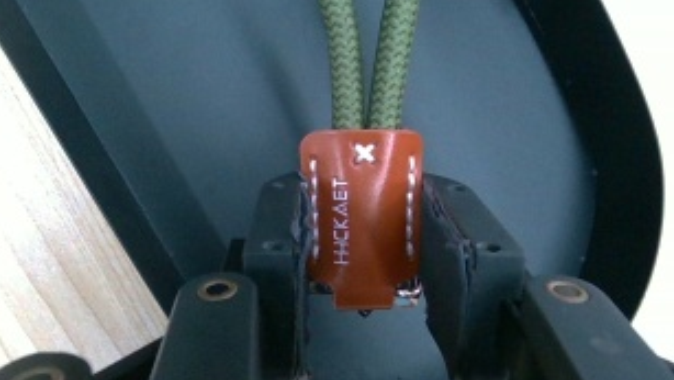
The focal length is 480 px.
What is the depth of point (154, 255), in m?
0.158
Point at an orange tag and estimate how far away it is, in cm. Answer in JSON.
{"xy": [358, 163], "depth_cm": 9.5}
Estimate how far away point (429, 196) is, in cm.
9.5
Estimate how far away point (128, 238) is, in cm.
15.5
